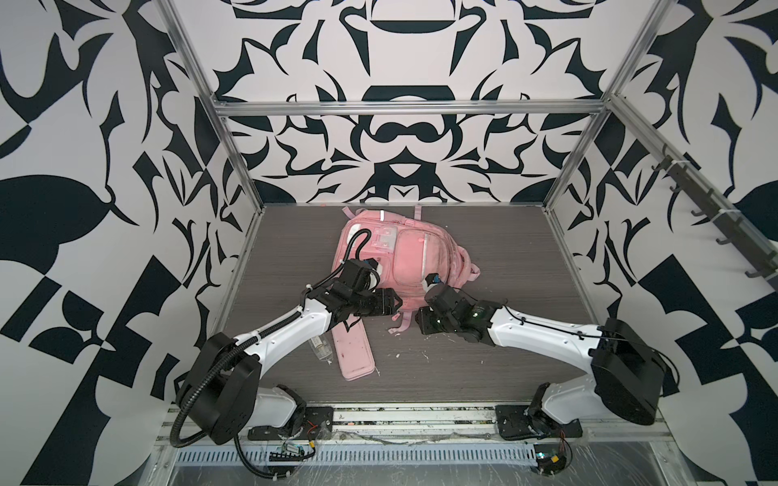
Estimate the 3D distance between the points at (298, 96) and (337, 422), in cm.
92.2
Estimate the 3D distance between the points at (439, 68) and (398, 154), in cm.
31.4
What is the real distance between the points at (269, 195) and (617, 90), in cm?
124.1
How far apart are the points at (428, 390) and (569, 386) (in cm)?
34.6
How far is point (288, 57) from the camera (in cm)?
85.1
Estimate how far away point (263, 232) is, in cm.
119.5
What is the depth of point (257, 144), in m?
1.060
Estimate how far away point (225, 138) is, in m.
1.023
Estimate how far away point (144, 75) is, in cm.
70.1
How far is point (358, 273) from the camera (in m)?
0.674
